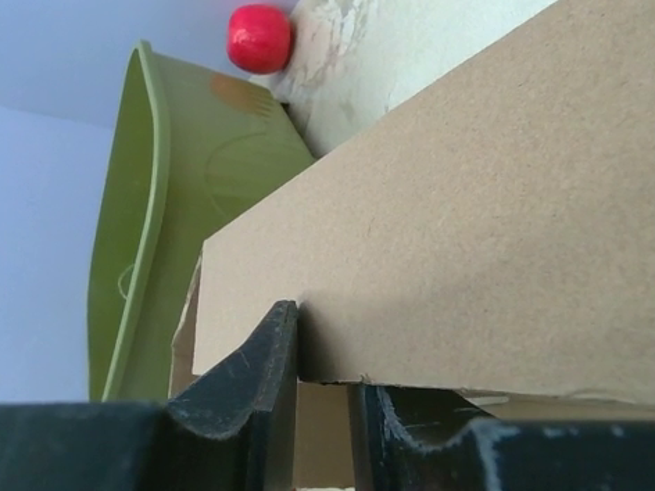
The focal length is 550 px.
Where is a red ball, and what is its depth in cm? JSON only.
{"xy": [260, 32], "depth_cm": 59.0}
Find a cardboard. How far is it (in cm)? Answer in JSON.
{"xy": [541, 230], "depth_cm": 8.1}
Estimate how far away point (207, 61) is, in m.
0.713
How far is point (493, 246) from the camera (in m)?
0.088
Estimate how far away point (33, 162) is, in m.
0.759
